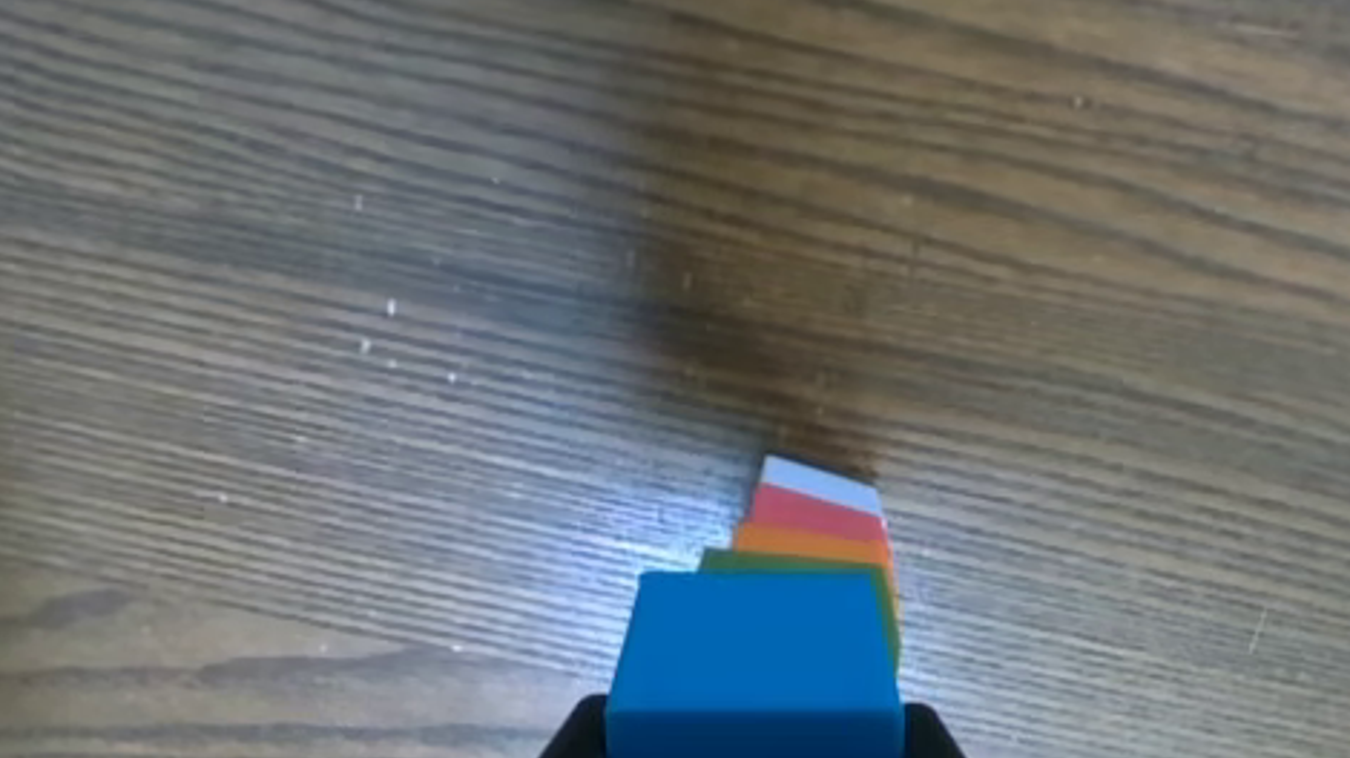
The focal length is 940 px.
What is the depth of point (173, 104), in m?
0.20
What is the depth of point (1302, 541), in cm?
20.9
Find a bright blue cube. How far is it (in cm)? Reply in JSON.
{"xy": [751, 727], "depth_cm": 8.7}
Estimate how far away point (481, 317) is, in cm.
20.7
